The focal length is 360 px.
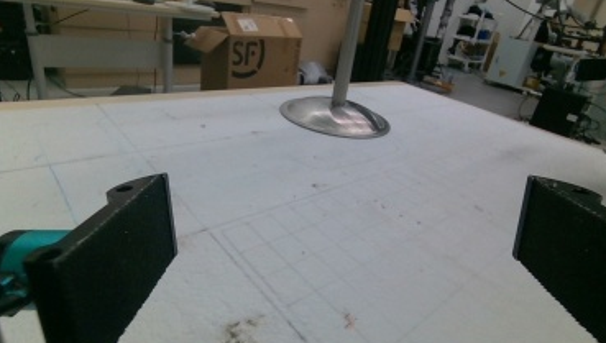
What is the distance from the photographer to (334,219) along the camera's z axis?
0.265 metres

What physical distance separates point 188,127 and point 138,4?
1.335 meters

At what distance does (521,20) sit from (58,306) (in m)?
6.049

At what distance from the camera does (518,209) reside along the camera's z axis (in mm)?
324

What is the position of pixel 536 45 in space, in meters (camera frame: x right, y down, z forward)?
(3.107, -1.685, 4.647)

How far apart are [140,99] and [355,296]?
0.362m

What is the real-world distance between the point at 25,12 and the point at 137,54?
1.564ft

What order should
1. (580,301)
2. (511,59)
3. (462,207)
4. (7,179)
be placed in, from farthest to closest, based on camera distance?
(511,59), (462,207), (7,179), (580,301)

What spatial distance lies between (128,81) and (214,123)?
8.004 feet

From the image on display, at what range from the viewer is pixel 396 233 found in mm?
260

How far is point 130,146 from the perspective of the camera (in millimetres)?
315

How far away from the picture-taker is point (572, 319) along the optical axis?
207 mm

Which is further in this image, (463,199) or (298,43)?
(298,43)

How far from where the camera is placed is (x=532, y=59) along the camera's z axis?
4.789 m

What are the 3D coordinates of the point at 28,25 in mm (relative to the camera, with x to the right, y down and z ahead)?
(-1193, -637, 1556)

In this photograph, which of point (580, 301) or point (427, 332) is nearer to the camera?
point (580, 301)

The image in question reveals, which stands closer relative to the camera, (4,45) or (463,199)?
(463,199)

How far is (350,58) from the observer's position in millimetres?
449

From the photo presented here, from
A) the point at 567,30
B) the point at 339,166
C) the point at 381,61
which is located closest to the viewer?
the point at 339,166

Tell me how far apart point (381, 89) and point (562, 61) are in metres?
5.305

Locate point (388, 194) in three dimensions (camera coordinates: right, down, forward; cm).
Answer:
(7.5, 2.0, 31.1)

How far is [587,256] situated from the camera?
71mm

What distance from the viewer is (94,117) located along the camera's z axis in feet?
1.185
